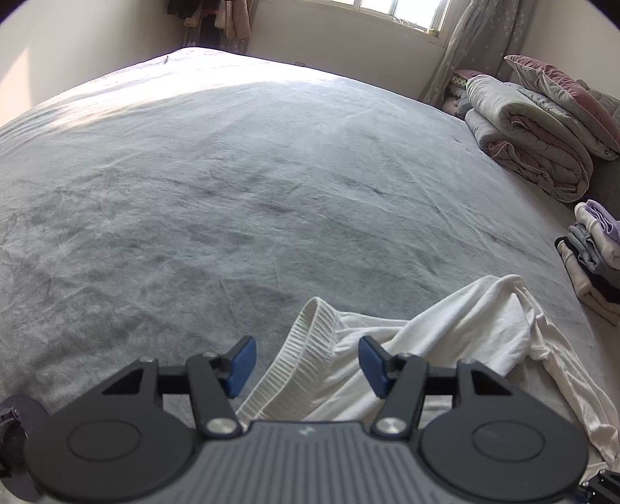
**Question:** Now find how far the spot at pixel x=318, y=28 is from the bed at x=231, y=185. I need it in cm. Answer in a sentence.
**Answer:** A string stretched from the bed at x=231, y=185 to the spot at pixel x=318, y=28 would measure 232.7 cm.

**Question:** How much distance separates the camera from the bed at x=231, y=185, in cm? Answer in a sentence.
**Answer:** The depth at the bed at x=231, y=185 is 34.2 cm.

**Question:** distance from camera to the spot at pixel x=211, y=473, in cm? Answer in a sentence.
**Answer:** The depth at the spot at pixel x=211, y=473 is 4.6 cm.

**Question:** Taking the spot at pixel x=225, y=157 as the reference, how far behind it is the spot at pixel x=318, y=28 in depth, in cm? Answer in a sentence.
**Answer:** Measured from the camera, the spot at pixel x=318, y=28 sits behind the spot at pixel x=225, y=157 by 133.4 cm.

